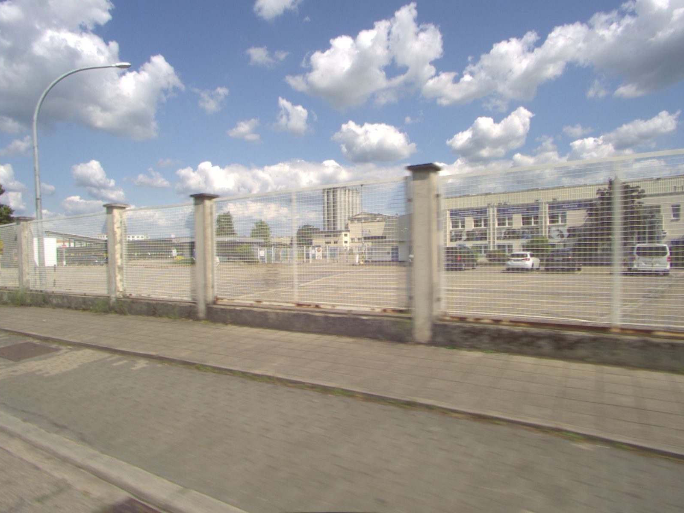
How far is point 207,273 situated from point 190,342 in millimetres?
1845

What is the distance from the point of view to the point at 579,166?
16.4 feet

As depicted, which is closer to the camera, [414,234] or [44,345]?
[414,234]

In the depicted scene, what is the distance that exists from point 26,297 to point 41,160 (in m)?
4.27

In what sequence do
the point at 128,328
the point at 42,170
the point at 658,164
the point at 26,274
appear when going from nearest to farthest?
the point at 658,164
the point at 128,328
the point at 26,274
the point at 42,170

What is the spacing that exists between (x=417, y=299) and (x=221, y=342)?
307 centimetres

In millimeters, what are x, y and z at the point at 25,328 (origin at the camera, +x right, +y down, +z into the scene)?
(-6277, 1376, 8113)

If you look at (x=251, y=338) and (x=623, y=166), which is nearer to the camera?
(x=623, y=166)

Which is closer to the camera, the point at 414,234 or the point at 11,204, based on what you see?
the point at 414,234

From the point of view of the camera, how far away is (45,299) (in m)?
11.2

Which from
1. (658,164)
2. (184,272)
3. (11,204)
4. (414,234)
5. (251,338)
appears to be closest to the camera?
(658,164)

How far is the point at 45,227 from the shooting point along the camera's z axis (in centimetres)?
1143

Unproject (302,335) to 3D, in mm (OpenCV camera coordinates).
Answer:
(-650, 1220, 6724)

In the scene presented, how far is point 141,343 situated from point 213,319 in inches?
62.7

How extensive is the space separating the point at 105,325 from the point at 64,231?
427cm

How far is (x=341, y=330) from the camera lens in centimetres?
649

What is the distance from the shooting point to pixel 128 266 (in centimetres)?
962

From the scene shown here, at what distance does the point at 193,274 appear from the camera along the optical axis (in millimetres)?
8376

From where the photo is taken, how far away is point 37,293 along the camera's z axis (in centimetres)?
1145

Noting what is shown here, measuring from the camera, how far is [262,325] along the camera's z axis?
23.9 ft

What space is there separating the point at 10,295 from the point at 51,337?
691cm

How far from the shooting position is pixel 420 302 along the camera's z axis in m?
5.82

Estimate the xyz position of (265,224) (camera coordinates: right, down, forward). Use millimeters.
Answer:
(-1334, -531, 7233)
